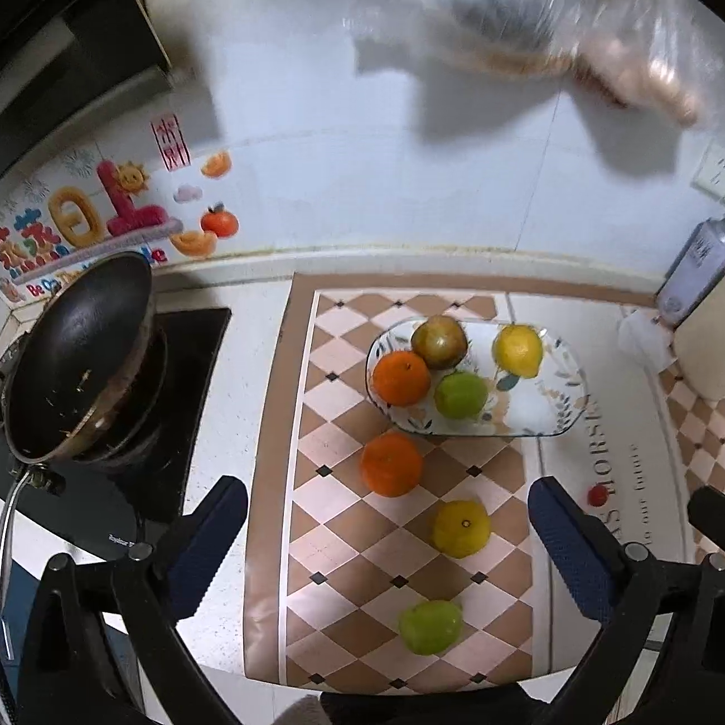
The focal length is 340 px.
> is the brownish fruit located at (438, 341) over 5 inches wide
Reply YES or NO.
NO
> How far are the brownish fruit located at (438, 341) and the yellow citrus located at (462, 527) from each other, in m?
0.202
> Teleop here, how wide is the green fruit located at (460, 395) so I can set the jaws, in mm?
61
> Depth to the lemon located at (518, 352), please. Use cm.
37.8
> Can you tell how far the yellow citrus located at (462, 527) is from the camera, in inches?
11.3
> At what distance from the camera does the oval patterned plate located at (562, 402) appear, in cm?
39.5
